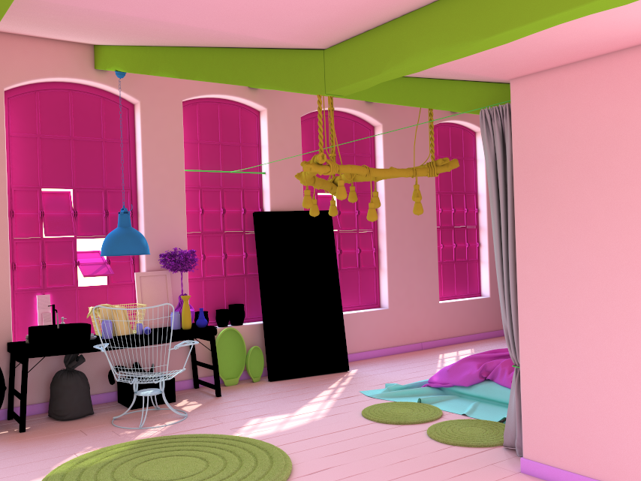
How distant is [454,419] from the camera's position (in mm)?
6494

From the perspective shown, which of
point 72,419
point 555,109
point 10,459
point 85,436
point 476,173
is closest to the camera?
point 555,109

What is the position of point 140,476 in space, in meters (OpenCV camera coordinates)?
(-1.36, 1.78, 5.01)

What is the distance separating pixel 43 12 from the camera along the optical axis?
3747 mm

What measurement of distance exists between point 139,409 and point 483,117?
4772 millimetres

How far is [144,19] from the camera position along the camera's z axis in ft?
11.2

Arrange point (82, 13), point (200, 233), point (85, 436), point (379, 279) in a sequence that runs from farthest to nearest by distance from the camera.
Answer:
point (379, 279), point (200, 233), point (85, 436), point (82, 13)

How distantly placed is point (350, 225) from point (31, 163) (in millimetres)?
4572

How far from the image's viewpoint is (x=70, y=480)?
4945 millimetres

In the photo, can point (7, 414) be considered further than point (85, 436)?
Yes

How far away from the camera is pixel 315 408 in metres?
7.07

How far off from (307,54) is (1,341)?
4.91m

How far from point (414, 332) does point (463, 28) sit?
7806 mm

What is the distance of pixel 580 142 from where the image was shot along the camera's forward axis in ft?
14.8

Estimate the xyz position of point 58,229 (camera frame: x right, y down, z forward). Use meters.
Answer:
(-2.98, -0.12, 7.53)

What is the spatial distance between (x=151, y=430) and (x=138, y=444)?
0.63 m

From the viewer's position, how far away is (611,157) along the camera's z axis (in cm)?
434

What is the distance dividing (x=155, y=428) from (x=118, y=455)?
100 centimetres

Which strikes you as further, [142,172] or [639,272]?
[142,172]

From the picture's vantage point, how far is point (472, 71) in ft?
15.4

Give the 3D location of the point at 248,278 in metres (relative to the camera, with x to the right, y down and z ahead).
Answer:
(-0.97, 0.52, 9.03)

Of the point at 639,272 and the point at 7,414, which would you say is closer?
the point at 639,272

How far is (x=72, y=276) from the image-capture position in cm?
767
